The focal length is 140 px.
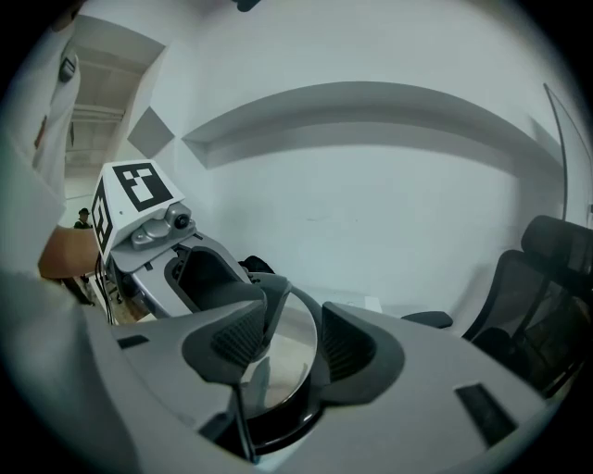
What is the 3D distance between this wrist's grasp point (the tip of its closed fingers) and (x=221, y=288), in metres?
0.089

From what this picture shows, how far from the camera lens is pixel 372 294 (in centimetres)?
55.1

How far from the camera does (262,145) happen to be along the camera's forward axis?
1.757 feet

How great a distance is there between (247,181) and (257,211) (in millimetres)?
143

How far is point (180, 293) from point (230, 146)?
2.340 ft

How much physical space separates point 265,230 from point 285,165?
0.299 meters

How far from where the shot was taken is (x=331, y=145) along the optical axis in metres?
0.463

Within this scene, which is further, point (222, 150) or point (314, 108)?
point (222, 150)

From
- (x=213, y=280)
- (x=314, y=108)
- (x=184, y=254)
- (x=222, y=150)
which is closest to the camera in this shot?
(x=184, y=254)

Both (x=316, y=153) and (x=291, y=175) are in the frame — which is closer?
(x=316, y=153)

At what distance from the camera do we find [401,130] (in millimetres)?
370

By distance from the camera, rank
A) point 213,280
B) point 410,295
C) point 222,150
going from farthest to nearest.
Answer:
1. point 222,150
2. point 410,295
3. point 213,280

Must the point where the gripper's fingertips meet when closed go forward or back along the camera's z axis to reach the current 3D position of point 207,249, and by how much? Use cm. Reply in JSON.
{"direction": "forward", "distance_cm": 4.6}

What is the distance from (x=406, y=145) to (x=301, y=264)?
2.091 ft

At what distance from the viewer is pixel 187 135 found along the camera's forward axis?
46.5 centimetres

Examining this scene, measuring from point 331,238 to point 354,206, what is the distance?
152 millimetres

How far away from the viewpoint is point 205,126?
0.436m

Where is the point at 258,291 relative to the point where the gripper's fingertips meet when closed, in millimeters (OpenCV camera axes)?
(-33, 7, 32)

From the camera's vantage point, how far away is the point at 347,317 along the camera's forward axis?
0.259 ft

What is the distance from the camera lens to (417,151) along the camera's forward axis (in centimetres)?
37.3

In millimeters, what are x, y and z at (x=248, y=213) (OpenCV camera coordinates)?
(-225, -98, 637)

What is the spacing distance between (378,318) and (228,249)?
785 millimetres

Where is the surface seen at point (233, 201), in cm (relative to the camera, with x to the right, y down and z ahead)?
(-30.7, -16.1, 64.6)

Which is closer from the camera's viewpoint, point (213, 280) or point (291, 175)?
point (213, 280)

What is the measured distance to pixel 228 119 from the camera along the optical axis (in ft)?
1.422

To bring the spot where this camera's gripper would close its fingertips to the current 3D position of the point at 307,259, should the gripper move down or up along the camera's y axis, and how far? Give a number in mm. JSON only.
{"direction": "down", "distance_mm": 59}

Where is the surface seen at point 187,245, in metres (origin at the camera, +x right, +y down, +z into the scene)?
(-0.123, 0.013, 0.135)
